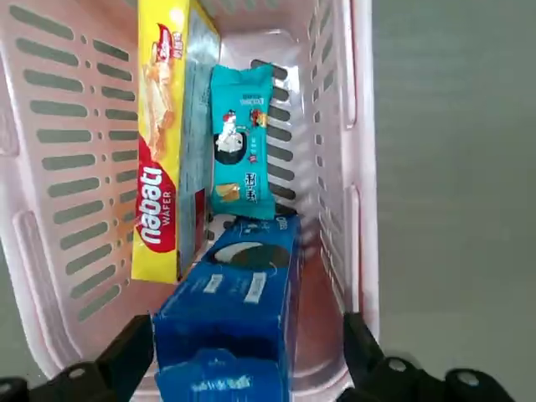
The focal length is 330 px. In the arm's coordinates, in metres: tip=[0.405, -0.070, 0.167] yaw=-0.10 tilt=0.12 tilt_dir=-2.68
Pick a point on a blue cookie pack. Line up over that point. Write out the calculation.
Blue cookie pack: pixel (239, 311)
Going straight down, the gripper lands at: (251, 316)
Error right in the picture ≈ -0.004 m
Error up in the picture ≈ 0.008 m
Picture right, in the arm's axes = (cos(yaw), sin(yaw)) = (cos(-0.10), sin(-0.10)) = (0.995, -0.100)
Picture up, in the arm's axes = (-sin(yaw), cos(yaw)) = (0.100, 0.995)
Move = error right × picture right + error up × picture up = -0.004 × (0.995, -0.100) + 0.008 × (0.100, 0.995) = (-0.003, 0.008) m
Target = tip + move = (0.405, -0.070) + (-0.003, 0.008) = (0.402, -0.062) m
Length of the move = √((-0.003)² + 0.008²) = 0.009 m
Already lined up (within 0.02 m)? 0.009 < 0.02, so yes
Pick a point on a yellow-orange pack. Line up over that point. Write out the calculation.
Yellow-orange pack: pixel (166, 142)
Going straight down, the gripper lands at: (251, 316)
Error right in the picture ≈ -0.065 m
Error up in the picture ≈ 0.083 m
Picture right, in the arm's axes = (cos(yaw), sin(yaw)) = (cos(-0.10), sin(-0.10)) = (0.995, -0.100)
Picture up, in the arm's axes = (-sin(yaw), cos(yaw)) = (0.100, 0.995)
Move = error right × picture right + error up × picture up = -0.065 × (0.995, -0.100) + 0.083 × (0.100, 0.995) = (-0.056, 0.089) m
Target = tip + move = (0.405, -0.070) + (-0.056, 0.089) = (0.349, 0.019) m
Length of the move = √((-0.056)² + 0.089²) = 0.105 m
Already lined up (within 0.02 m)? 0.105 ≥ 0.02, so no
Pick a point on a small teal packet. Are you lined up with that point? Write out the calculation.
Small teal packet: pixel (241, 142)
Going straight down, the gripper lands at: (251, 316)
Error right in the picture ≈ -0.026 m
Error up in the picture ≈ 0.083 m
Picture right, in the arm's axes = (cos(yaw), sin(yaw)) = (cos(-0.10), sin(-0.10)) = (0.995, -0.100)
Picture up, in the arm's axes = (-sin(yaw), cos(yaw)) = (0.100, 0.995)
Move = error right × picture right + error up × picture up = -0.026 × (0.995, -0.100) + 0.083 × (0.100, 0.995) = (-0.018, 0.085) m
Target = tip + move = (0.405, -0.070) + (-0.018, 0.085) = (0.387, 0.015) m
Length of the move = √((-0.018)² + 0.085²) = 0.087 m
Lined up (within 0.02 m)? 0.087 ≥ 0.02, so no
